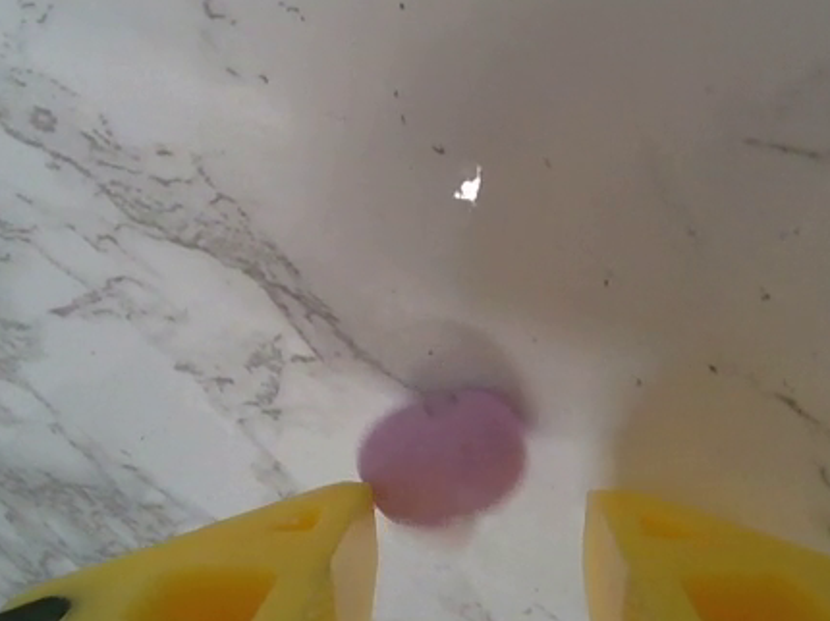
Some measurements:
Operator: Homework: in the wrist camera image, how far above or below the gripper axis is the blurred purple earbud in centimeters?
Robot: up: 0.5 cm
